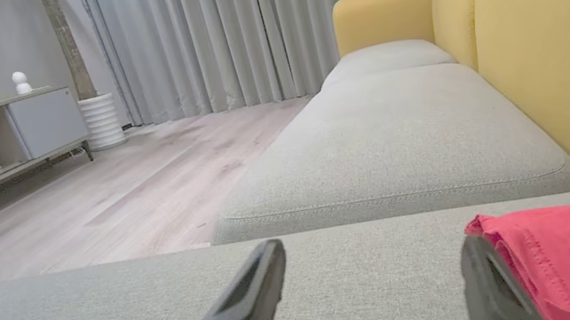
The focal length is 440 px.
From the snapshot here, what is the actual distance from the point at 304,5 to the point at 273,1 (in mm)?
239

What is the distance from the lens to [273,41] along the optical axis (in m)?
3.762

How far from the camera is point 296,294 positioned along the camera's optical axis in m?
0.320

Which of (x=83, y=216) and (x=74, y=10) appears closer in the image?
(x=83, y=216)

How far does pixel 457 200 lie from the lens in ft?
1.804

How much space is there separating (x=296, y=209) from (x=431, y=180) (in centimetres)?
19.3

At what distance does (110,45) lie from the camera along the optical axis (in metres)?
4.058

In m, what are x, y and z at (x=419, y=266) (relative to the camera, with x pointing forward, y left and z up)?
(0.316, -0.102, -0.081)

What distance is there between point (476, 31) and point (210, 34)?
274.3 cm

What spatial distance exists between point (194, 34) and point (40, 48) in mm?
1081

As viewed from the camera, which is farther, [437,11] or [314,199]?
[437,11]

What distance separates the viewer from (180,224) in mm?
1630

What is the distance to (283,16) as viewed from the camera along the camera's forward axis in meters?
3.683

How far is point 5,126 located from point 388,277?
2827 mm

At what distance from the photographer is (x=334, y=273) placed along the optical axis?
0.339m

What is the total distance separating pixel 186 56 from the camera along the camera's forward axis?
395.6 centimetres

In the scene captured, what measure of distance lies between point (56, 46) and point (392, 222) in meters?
3.640

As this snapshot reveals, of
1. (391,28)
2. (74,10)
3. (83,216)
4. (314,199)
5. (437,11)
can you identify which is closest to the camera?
(314,199)

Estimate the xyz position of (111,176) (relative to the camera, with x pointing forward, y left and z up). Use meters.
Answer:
(2.590, 0.928, -0.103)

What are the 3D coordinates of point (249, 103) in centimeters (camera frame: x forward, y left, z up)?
(395.6, 28.9, 47.6)

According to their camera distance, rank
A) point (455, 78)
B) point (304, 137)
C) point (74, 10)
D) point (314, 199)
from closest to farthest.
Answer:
point (314, 199) → point (304, 137) → point (455, 78) → point (74, 10)

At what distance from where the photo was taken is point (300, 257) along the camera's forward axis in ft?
1.277

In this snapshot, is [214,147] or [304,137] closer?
[304,137]
